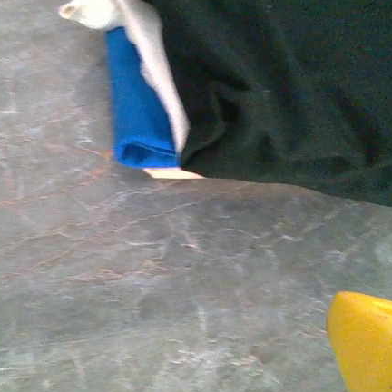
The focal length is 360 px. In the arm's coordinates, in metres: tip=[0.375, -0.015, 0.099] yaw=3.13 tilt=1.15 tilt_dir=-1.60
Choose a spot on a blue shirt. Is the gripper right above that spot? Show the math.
Blue shirt: at (138, 115)
Where the gripper would land: (140, 374)
Offset right in the image ≈ -0.005 m
Offset up in the image ≈ 0.121 m
Image right, in the arm's axes = (cos(yaw), sin(yaw)) = (cos(3.13), sin(3.13)) = (-1.000, 0.012)
Image up, in the arm's axes = (-sin(yaw), cos(yaw)) = (-0.012, -1.000)
Move = offset right × image right + offset up × image up = -0.005 × (-1.000, 0.012) + 0.121 × (-0.012, -1.000) = (0.004, -0.121) m
Goal = tip + move = (0.375, -0.015) + (0.004, -0.121) = (0.379, -0.136) m
Distance to move = √(0.004² + (-0.121)²) = 0.121 m
Lined up (within 0.02 m)? 0.121 ≥ 0.02, so no
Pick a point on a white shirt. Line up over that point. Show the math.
White shirt: at (147, 43)
Where the gripper would land: (140, 374)
Offset right in the image ≈ -0.002 m
Offset up in the image ≈ 0.174 m
Image right, in the arm's axes = (cos(yaw), sin(yaw)) = (cos(3.13), sin(3.13)) = (-1.000, 0.012)
Image up, in the arm's axes = (-sin(yaw), cos(yaw)) = (-0.012, -1.000)
Move = offset right × image right + offset up × image up = -0.002 × (-1.000, 0.012) + 0.174 × (-0.012, -1.000) = (0.000, -0.174) m
Goal = tip + move = (0.375, -0.015) + (0.000, -0.174) = (0.375, -0.189) m
Distance to move = √(0.000² + (-0.174)²) = 0.174 m
Lined up before the move (within 0.02 m)? 0.174 ≥ 0.02, so no
